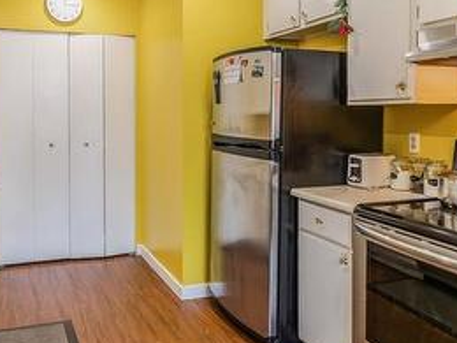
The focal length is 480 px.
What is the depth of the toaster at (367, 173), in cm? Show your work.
Endpoints: (346, 170), (392, 170)
True span ≈ 24.8 cm
Apparent span = 392 - 346 = 46 px
Distance from the camera = focal length × true span / apparent span = 480 × 24.8 / 46 = 258.8 cm
